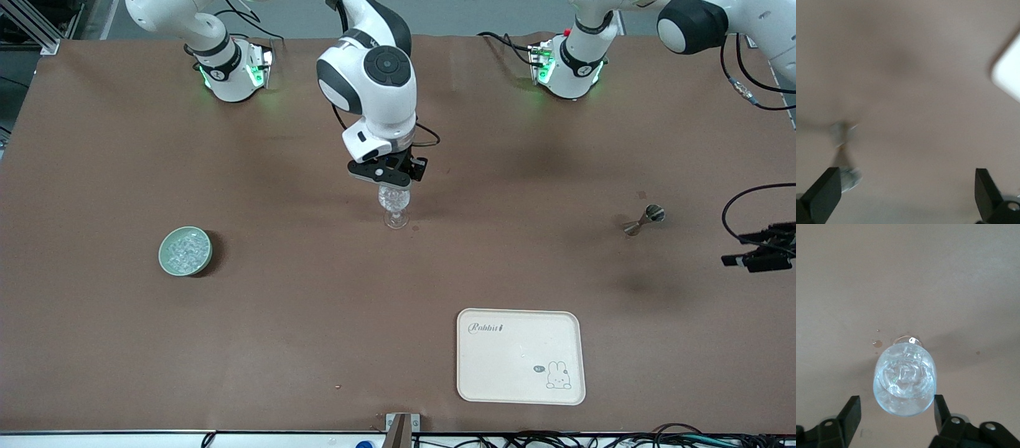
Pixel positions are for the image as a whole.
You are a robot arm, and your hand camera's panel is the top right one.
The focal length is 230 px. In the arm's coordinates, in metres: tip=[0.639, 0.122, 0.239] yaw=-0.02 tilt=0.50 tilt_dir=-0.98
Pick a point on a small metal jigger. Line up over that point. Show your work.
Small metal jigger: at (842, 139)
Spot straight below the gripper: (868, 66)
Gap right in the image ≈ -0.066 m
Gap up in the image ≈ -0.137 m
Image right, in the arm's axes = (cos(yaw), sin(yaw)) = (cos(-0.02), sin(-0.02)) = (1.000, -0.020)
Image up, in the arm's axes = (-sin(yaw), cos(yaw)) = (0.020, 1.000)
Move = gap right × image right + gap up × image up = -0.066 × (1.000, -0.020) + (-0.137) × (0.020, 1.000) = (-0.069, -0.136) m
New position = tip + move = (0.639, 0.122) + (-0.069, -0.136) = (0.570, -0.014) m
Distance to move = √((-0.069)² + (-0.136)²) = 0.153 m
Lined up already (within 0.02 m)? 0.153 ≥ 0.02, so no
